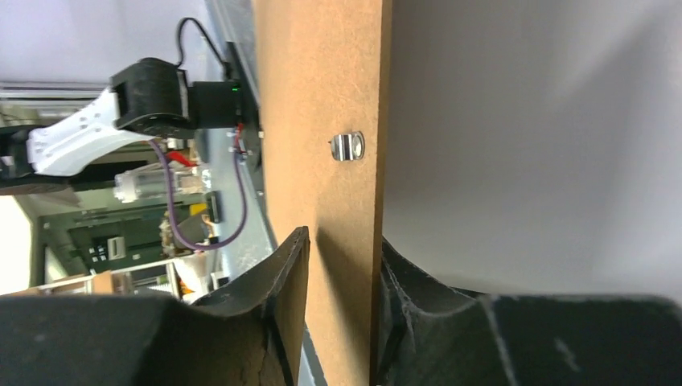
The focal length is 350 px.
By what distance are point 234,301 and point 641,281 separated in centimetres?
12.4

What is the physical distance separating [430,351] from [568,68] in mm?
115

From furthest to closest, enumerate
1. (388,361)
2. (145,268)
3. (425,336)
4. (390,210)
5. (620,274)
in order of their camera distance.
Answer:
(145,268), (390,210), (620,274), (388,361), (425,336)

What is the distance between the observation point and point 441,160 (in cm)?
17.3

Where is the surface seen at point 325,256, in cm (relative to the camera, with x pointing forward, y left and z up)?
(14.3, 0.6, -2.6)

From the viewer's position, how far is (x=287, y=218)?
225 mm

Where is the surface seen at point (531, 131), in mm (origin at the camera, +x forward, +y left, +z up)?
(133, -74, 24)

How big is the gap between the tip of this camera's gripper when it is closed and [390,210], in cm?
7.5

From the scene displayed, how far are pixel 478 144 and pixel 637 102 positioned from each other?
0.06 meters

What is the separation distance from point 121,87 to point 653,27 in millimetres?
471

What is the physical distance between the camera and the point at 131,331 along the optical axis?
1.31 inches

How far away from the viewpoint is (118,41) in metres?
0.66

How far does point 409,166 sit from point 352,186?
9.3 centimetres

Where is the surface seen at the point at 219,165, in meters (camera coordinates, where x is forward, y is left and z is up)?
(0.725, 0.249, 0.060)

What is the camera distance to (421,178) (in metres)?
0.19

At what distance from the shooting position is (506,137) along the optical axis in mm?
141

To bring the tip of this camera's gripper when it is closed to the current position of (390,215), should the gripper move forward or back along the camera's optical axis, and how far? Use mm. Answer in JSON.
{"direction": "forward", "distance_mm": 68}

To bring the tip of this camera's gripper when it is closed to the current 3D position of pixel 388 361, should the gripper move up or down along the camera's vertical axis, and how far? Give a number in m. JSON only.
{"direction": "down", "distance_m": 0.027}

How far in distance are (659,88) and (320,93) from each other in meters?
0.11

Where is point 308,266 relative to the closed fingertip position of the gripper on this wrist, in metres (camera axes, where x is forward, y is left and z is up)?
(0.006, 0.012, -0.015)

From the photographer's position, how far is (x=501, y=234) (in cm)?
15.1

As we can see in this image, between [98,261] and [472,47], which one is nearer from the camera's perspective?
[472,47]

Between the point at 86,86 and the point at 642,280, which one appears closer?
the point at 642,280

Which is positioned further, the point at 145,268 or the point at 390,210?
the point at 145,268

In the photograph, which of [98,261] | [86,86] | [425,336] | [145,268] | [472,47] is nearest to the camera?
[425,336]

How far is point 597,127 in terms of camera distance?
0.12m

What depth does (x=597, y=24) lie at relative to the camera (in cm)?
11.0
